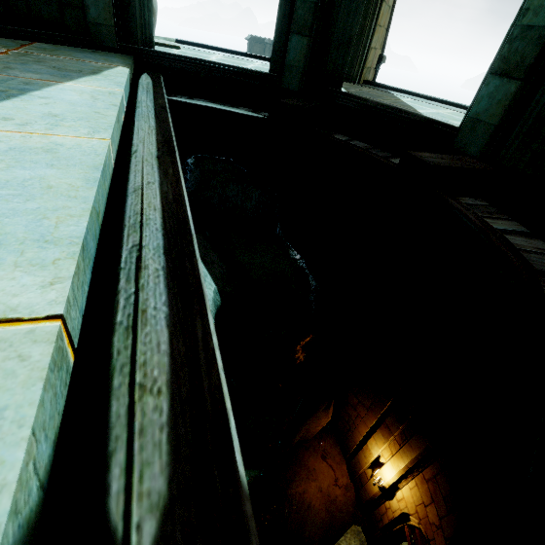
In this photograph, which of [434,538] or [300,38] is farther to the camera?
[434,538]

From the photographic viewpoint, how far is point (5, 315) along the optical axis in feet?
2.71

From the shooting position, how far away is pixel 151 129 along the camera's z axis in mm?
2915

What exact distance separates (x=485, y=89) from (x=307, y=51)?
9.38 ft

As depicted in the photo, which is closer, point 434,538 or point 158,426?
point 158,426

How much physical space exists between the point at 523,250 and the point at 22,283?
12.3ft

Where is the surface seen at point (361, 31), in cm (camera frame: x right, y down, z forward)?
(198, -539, 724)

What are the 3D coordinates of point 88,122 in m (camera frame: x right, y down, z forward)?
(-1.33, -1.08, 2.24)

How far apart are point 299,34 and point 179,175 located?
4.29 meters

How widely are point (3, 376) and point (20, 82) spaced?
3.28m

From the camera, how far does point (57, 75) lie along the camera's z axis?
3.25 m

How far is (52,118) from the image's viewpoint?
2167 millimetres

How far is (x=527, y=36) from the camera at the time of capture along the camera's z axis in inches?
122

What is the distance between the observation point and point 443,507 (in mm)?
7868

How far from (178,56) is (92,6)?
1372 mm

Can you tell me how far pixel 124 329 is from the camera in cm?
107

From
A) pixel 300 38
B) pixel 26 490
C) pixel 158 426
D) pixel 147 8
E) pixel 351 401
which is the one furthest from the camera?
pixel 351 401

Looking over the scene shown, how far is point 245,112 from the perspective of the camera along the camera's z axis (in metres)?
5.29

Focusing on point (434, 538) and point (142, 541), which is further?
point (434, 538)

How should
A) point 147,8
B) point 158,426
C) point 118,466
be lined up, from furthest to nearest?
point 147,8 → point 158,426 → point 118,466

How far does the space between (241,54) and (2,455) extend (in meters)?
10.2

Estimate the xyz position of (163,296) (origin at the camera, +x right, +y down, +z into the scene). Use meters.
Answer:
(-0.44, 0.10, 1.24)

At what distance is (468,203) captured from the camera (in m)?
3.80
